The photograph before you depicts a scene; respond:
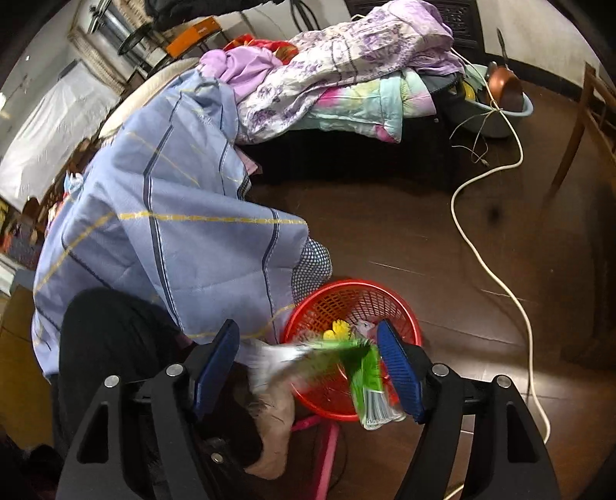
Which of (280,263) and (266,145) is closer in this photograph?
(280,263)

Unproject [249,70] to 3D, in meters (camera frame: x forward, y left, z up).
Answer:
(0.456, 0.156, 0.505)

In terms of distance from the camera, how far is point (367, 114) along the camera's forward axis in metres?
0.390

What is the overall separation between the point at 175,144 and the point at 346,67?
33.8 cm

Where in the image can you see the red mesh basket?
(347, 287)

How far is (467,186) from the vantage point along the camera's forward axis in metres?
0.515

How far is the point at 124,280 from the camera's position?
240 millimetres

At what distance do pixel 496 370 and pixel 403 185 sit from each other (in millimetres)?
522

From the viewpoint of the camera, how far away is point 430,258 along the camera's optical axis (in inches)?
19.34

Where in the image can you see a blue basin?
(512,117)

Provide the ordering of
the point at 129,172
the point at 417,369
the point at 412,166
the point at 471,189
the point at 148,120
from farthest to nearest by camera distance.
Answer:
the point at 412,166 > the point at 471,189 > the point at 148,120 > the point at 129,172 > the point at 417,369

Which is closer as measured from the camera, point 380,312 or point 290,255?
point 290,255

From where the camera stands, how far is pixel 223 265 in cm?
26.3

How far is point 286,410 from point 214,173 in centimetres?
50.2

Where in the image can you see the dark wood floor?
(404, 231)

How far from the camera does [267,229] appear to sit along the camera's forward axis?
0.296 meters

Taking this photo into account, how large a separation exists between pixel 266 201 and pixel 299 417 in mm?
654

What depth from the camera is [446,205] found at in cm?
52.2

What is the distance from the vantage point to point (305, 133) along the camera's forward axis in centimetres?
63.2

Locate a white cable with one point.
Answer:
[496,278]

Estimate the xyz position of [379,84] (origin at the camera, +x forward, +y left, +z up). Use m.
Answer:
(0.339, -0.133, 0.336)
